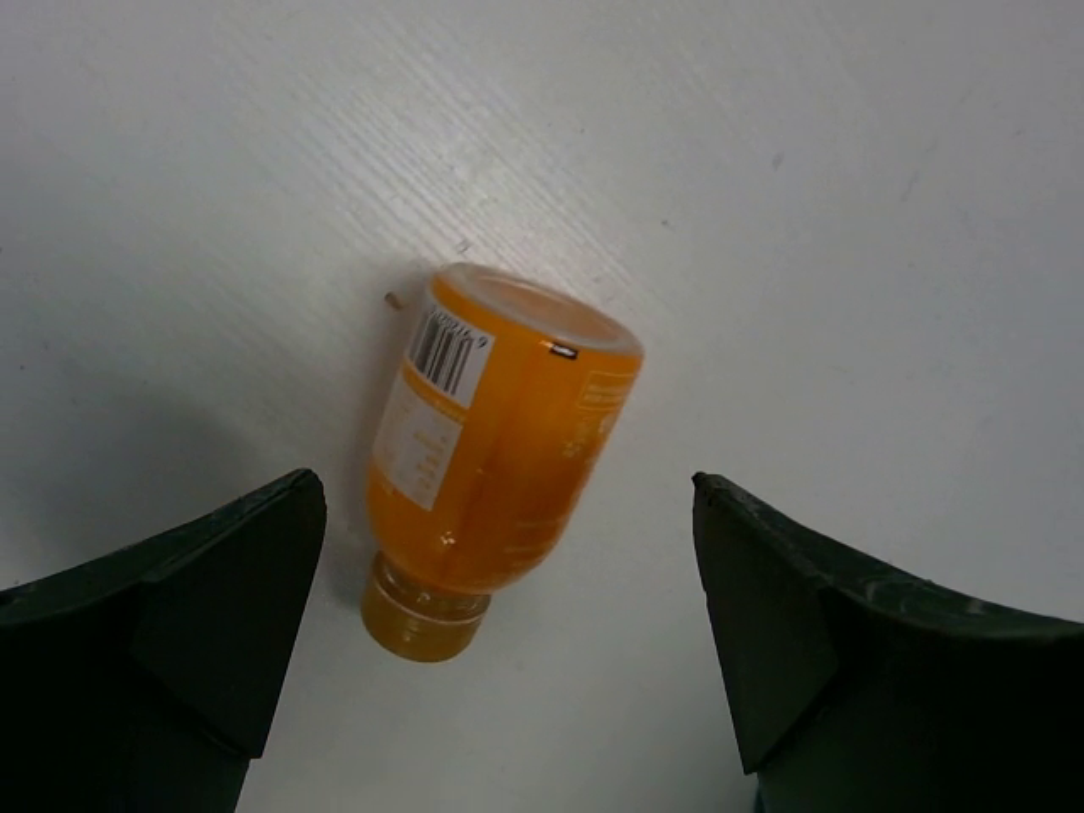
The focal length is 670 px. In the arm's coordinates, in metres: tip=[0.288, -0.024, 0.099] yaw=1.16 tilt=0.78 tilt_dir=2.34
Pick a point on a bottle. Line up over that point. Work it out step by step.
Bottle: pixel (514, 381)
Going straight down, the gripper lands at: (482, 467)
Gap right in the image ≈ 0.007 m
Gap up in the image ≈ 0.022 m
Image right, in the arm's axes = (cos(yaw), sin(yaw)) = (cos(1.16), sin(1.16)) = (0.399, 0.917)
Image up, in the arm's axes = (-sin(yaw), cos(yaw)) = (-0.917, 0.399)
Move = gap right · image right + gap up · image up = 0.007 · (0.399, 0.917) + 0.022 · (-0.917, 0.399) = (-0.017, 0.015) m
Target = tip + move = (0.288, -0.024) + (-0.017, 0.015) = (0.271, -0.009) m
Length of the move = √((-0.017)² + 0.015²) = 0.023 m
Lined up before moving (within 0.02 m)? 0.023 ≥ 0.02, so no
